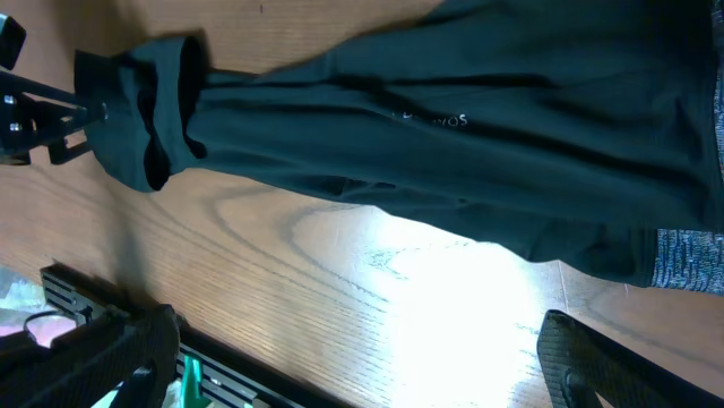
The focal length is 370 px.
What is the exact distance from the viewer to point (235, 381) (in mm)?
395

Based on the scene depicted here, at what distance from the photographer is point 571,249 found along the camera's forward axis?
0.717 ft

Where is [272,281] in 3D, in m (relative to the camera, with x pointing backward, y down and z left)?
(-0.358, 0.077, 0.084)

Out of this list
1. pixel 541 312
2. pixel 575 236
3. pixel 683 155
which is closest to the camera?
pixel 683 155

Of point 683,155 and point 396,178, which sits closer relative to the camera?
point 683,155

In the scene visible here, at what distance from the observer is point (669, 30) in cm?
18.2

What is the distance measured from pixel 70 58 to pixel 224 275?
31.8cm

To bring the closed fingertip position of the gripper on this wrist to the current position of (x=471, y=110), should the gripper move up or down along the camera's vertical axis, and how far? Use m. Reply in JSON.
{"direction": "up", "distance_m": 0.091}

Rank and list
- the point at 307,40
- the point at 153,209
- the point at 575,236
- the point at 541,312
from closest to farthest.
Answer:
1. the point at 575,236
2. the point at 541,312
3. the point at 307,40
4. the point at 153,209

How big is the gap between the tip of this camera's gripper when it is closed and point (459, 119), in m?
0.174

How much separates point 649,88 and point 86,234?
0.623 m

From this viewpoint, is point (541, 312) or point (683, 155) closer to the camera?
point (683, 155)

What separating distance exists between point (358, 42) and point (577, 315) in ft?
0.770

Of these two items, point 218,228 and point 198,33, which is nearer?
point 198,33

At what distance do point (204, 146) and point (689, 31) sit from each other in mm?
343

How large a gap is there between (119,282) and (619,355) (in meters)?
0.568

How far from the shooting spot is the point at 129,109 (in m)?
0.336

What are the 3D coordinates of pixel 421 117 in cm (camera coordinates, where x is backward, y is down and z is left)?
(-24.0, -5.6, -4.1)

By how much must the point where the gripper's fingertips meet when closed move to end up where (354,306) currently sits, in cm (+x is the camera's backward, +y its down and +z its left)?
(-22.5, 5.6, 0.3)

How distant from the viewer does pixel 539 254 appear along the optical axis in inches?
9.10

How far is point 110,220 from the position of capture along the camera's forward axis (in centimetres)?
46.7

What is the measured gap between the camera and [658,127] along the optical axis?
0.611 feet

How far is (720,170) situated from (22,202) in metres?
0.809

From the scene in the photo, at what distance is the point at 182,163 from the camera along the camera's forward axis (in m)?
0.353

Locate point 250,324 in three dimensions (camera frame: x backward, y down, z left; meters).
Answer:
(-0.388, 0.129, 0.114)

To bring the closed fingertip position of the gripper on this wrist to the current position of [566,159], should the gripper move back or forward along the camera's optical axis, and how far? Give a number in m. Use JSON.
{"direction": "forward", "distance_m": 0.111}

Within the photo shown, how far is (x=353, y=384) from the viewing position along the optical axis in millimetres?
340
